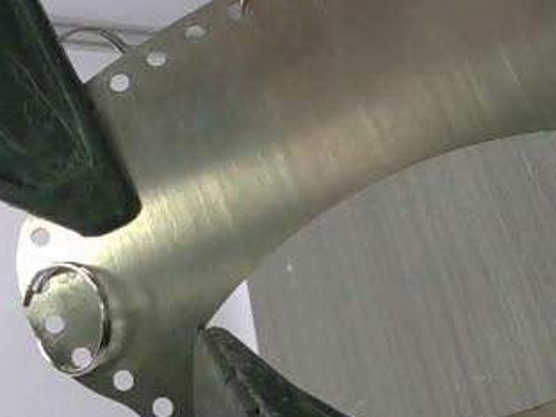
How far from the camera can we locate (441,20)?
0.554 feet

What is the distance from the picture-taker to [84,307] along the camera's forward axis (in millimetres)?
152

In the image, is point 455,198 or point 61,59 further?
point 455,198

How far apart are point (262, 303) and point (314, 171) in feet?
2.266

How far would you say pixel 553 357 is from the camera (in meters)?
0.467

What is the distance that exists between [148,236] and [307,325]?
0.602 metres

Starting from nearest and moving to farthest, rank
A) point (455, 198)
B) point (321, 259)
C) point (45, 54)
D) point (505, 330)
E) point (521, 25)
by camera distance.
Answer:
point (45, 54)
point (521, 25)
point (505, 330)
point (455, 198)
point (321, 259)

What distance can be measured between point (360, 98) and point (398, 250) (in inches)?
18.08

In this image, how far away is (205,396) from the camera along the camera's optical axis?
0.428ft

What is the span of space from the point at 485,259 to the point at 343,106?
381 millimetres

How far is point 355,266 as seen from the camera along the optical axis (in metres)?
0.672

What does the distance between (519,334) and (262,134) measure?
371mm

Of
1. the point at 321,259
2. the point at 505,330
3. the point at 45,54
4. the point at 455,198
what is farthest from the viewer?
the point at 321,259

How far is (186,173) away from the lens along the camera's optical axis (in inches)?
6.23

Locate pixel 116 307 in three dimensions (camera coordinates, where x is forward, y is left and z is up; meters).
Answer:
(0.154, 0.033, -0.020)

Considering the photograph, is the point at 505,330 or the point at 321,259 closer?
the point at 505,330

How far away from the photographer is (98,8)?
1004mm

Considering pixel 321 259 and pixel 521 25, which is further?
pixel 321 259

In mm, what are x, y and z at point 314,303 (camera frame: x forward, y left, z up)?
(735, -30, -89)

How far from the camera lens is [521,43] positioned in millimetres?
170

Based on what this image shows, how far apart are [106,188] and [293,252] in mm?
638

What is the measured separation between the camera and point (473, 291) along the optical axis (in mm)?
533

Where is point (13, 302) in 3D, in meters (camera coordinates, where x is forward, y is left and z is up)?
(0.803, 0.288, -0.102)
